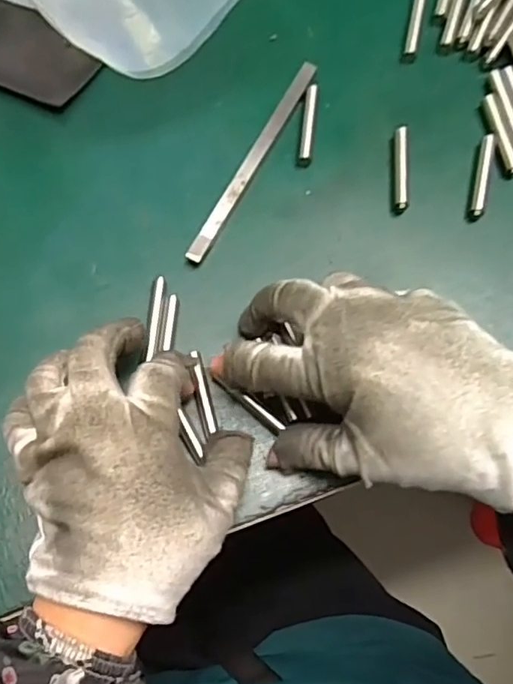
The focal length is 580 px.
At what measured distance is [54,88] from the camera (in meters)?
0.359

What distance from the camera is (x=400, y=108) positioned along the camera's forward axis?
1.234 feet

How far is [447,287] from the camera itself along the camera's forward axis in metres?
0.332

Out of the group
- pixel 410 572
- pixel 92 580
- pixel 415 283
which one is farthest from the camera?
pixel 410 572

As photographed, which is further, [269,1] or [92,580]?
[269,1]

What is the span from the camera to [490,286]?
1.095 ft

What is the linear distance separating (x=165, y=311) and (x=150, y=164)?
9.4 cm

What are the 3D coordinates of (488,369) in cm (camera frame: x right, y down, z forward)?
(9.0, 1.4, 24.5)

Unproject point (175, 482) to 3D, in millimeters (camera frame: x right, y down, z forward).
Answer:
(-34, 60, 234)

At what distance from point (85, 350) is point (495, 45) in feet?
0.990

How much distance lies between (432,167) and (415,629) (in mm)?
342

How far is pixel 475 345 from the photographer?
25.4cm

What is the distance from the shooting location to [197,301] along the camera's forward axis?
32.1 cm

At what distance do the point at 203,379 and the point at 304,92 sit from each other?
7.10 inches

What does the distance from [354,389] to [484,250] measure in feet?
0.476

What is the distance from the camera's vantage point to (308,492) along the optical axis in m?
0.284

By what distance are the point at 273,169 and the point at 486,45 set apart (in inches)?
5.65

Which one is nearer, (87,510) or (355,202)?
(87,510)

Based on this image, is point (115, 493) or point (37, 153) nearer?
point (115, 493)

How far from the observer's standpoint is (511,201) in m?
0.357

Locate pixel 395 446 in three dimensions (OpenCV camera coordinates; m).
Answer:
(0.055, 0.044, 0.241)

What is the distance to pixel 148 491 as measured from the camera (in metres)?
0.227

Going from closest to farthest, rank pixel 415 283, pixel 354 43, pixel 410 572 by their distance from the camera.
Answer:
pixel 415 283
pixel 354 43
pixel 410 572
